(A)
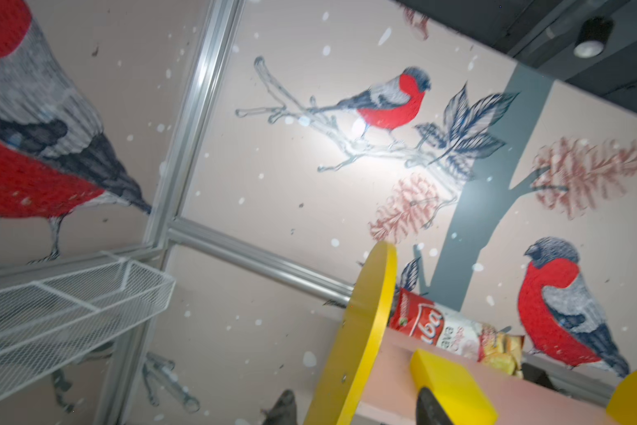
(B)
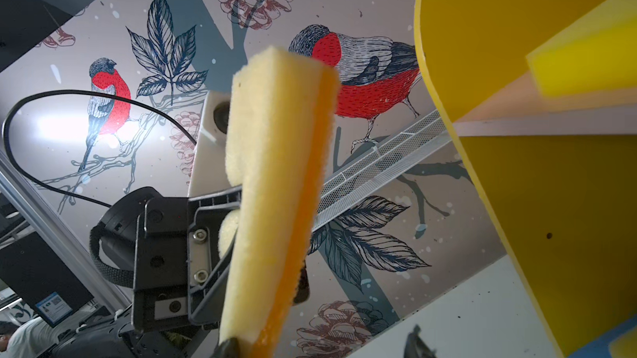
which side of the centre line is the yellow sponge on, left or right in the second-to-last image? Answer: Right
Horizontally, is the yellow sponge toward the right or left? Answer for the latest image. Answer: Right
